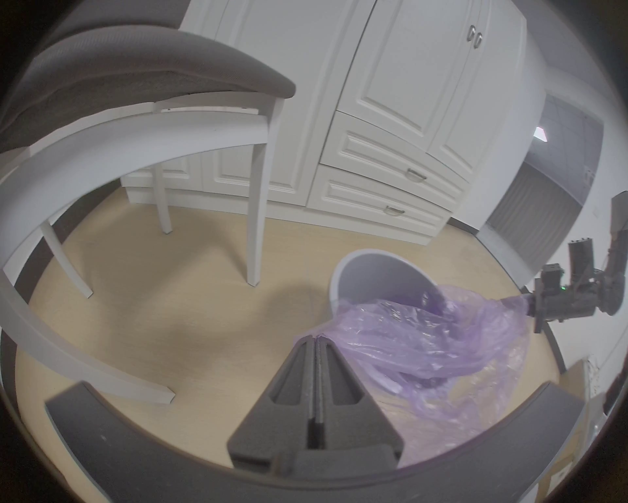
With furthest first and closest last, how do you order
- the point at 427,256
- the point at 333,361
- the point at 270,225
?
the point at 427,256 > the point at 270,225 > the point at 333,361

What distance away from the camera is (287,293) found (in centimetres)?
44.8

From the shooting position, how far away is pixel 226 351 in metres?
0.296

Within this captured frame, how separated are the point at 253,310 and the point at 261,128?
370mm

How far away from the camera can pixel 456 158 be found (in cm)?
55.0

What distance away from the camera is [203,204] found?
0.591 metres

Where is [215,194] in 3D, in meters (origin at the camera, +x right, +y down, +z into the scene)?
(-0.375, -0.223, 0.571)

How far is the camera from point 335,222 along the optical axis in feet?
2.433

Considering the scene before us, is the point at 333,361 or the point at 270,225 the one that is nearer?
the point at 333,361

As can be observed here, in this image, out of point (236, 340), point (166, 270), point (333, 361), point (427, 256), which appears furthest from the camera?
point (427, 256)

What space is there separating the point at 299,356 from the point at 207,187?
2.193 feet

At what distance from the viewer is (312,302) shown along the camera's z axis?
1.483 feet

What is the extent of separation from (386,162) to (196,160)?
2.228 feet

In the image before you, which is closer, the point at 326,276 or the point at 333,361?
the point at 333,361

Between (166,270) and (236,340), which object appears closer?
(236,340)

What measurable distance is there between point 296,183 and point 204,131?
0.495 meters

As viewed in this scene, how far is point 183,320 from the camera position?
12.13 inches

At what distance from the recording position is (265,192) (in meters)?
0.280

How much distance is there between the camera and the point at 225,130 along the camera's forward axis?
14.0 centimetres

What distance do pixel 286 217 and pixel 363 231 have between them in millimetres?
371

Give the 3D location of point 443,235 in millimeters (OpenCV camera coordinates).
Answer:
(1110, -146, 1225)

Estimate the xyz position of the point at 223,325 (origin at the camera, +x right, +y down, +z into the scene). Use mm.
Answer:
(-202, 163, 335)

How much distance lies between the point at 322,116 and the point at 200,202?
1.795 ft
